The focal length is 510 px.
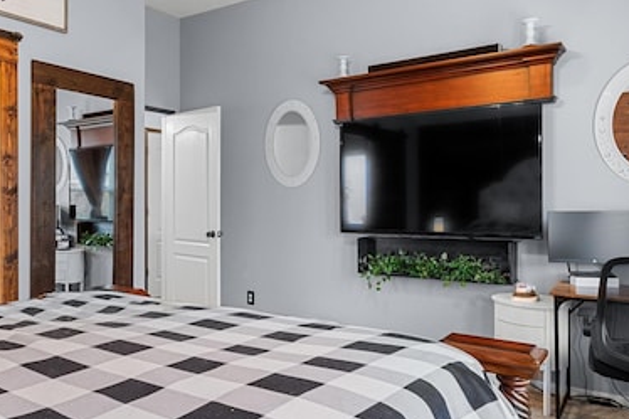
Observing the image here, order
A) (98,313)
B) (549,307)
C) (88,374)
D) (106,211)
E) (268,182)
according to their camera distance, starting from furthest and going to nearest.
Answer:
(268,182)
(106,211)
(549,307)
(98,313)
(88,374)

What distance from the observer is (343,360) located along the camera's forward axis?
4.20 feet

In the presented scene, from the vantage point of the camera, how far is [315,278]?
434 cm

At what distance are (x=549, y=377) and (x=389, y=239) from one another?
1499 mm

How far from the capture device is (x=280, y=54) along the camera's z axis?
14.7ft

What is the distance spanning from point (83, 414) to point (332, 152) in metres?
3.39

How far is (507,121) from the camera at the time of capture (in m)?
3.28

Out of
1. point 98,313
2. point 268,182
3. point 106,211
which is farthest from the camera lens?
point 268,182

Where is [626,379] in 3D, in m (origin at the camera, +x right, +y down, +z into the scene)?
(1.38, 0.75, 2.20)

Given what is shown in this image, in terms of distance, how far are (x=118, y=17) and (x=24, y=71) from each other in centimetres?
82

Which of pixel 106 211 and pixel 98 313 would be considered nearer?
pixel 98 313

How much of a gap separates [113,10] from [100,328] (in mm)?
2738

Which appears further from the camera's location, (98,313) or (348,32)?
(348,32)

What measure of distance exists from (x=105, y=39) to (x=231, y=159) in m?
1.59

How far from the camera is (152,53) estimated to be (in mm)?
4998

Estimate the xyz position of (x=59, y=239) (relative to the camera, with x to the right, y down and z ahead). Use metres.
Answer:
(-1.61, 0.19, 3.35)

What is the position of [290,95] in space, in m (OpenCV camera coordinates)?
(-0.20, -1.00, 4.43)

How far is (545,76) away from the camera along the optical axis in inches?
123

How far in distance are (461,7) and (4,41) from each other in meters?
2.93

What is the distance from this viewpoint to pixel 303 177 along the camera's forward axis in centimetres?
439

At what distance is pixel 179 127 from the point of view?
4.90 meters

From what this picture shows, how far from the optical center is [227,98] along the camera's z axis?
4.84 metres

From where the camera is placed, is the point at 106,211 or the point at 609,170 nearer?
the point at 609,170
